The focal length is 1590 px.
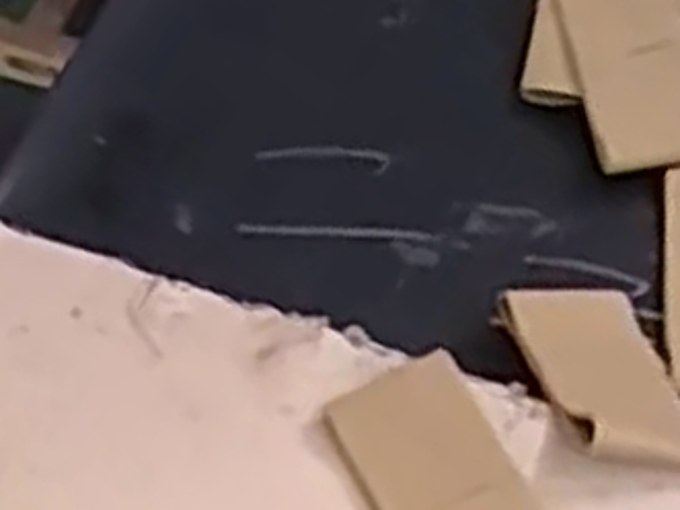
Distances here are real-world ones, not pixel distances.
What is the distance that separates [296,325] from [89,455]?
0.162 ft

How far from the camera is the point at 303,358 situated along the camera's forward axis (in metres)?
0.323

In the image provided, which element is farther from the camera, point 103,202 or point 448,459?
point 103,202

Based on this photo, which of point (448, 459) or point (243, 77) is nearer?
point (448, 459)

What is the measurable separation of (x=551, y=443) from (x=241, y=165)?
11.2cm

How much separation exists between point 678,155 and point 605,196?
1.9 centimetres

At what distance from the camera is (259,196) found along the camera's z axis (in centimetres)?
37.9

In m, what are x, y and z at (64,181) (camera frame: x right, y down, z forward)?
(-0.066, -0.018, 0.381)

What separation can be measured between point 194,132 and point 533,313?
9.9 cm

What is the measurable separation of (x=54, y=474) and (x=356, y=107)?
0.127 m

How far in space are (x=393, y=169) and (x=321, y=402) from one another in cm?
8.5

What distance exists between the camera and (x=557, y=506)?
304mm

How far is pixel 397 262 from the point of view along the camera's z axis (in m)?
0.367

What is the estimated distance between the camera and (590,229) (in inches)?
14.53

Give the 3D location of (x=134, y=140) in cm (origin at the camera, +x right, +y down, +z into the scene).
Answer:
(-5.0, -2.8, 38.6)

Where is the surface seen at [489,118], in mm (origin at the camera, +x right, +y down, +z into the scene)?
(37, -33, 389)

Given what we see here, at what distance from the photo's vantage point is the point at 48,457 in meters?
0.316

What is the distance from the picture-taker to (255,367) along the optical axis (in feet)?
1.059

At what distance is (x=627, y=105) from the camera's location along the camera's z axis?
0.373m

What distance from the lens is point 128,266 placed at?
13.35 inches
